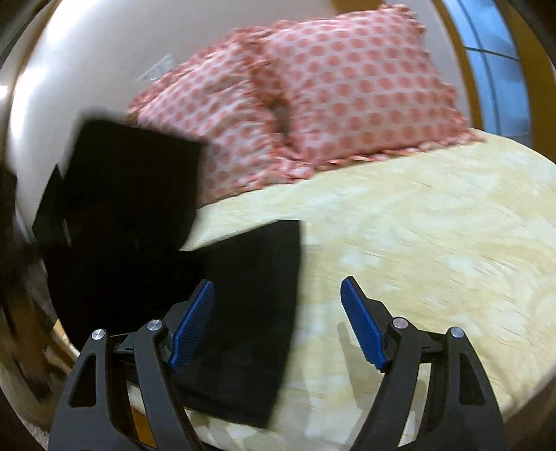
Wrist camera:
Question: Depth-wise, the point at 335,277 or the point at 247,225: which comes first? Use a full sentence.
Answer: From the camera's viewpoint, the closer of the point at 335,277 and the point at 247,225 is the point at 335,277.

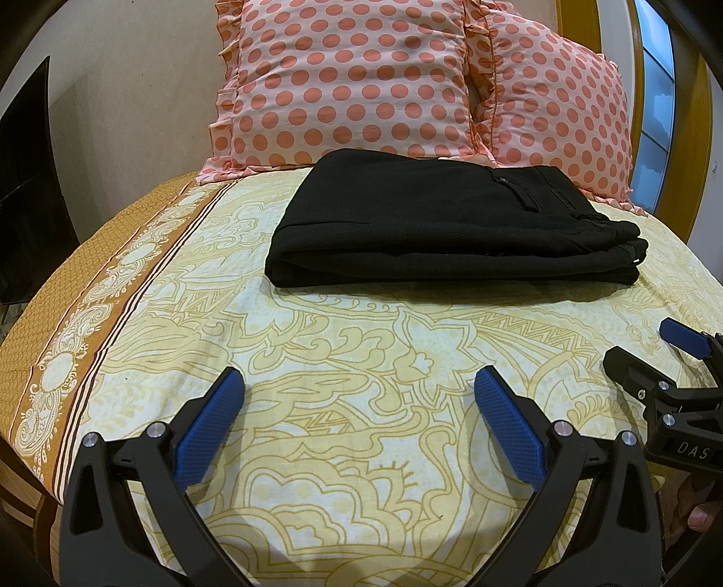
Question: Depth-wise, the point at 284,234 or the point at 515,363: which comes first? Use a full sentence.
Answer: From the camera's viewpoint, the closer of the point at 284,234 and the point at 515,363 is the point at 515,363.

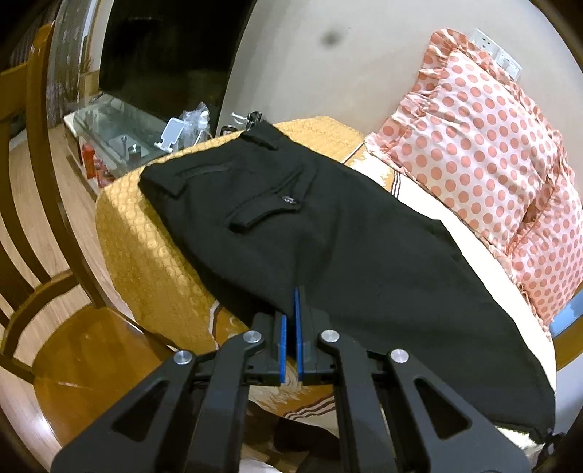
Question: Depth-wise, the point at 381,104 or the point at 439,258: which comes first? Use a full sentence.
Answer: From the camera's viewpoint, the closer of the point at 381,104 and the point at 439,258 is the point at 439,258.

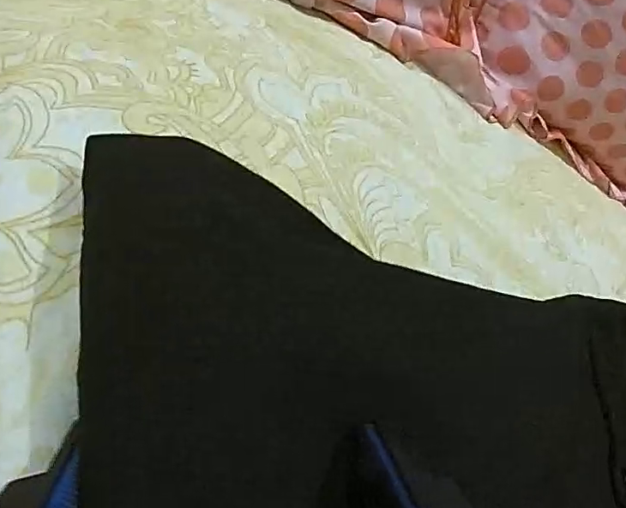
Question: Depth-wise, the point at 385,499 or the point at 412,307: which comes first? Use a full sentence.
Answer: From the camera's viewpoint, the closer of the point at 385,499 and the point at 412,307 is the point at 385,499.

